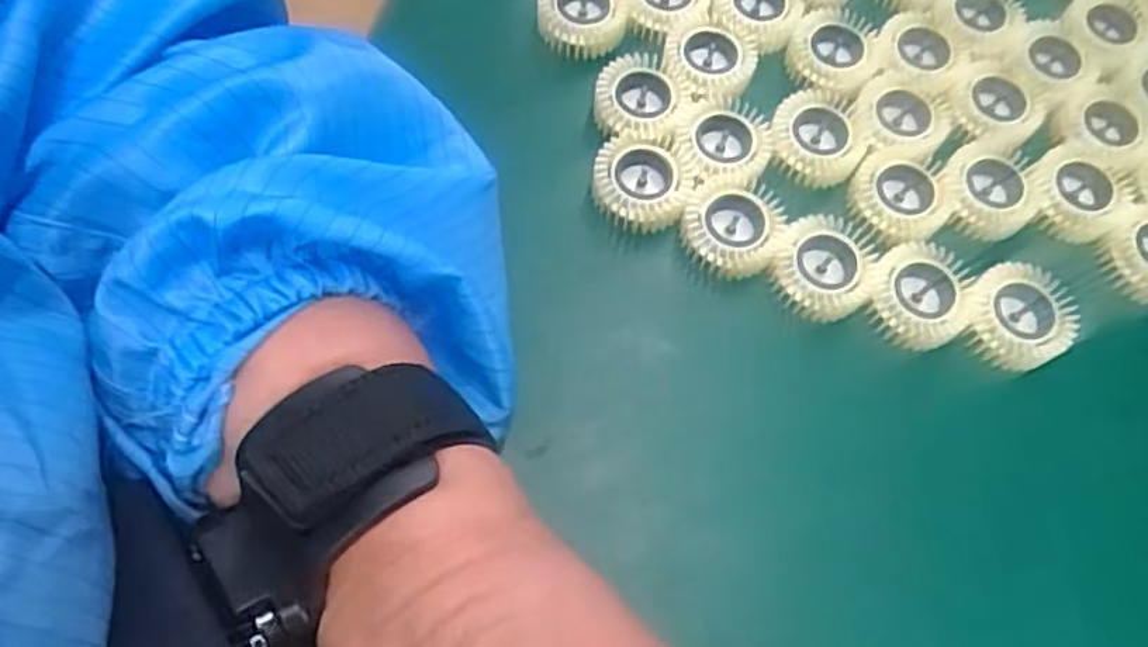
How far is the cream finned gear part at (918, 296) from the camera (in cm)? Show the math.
Edge pixels: (918, 241), (918, 351)
Physical size ~ 3.4 cm
Size in pixels = 351 - 241 = 110 px
Focal length ~ 840 px
Distance from the camera = focal length * physical size / size in pixels = 840 * 3.4 / 110 = 26.0 cm
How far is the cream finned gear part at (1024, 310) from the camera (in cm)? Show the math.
Edge pixels: (969, 317), (1079, 317)
Physical size ~ 3.4 cm
Size in pixels = 1079 - 969 = 110 px
Distance from the camera = focal length * physical size / size in pixels = 840 * 3.4 / 110 = 26.0 cm
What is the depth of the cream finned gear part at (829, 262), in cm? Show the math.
Edge pixels: (769, 264), (873, 264)
Physical size ~ 3.2 cm
Size in pixels = 873 - 769 = 104 px
Distance from the camera = focal length * physical size / size in pixels = 840 * 3.2 / 104 = 25.8 cm
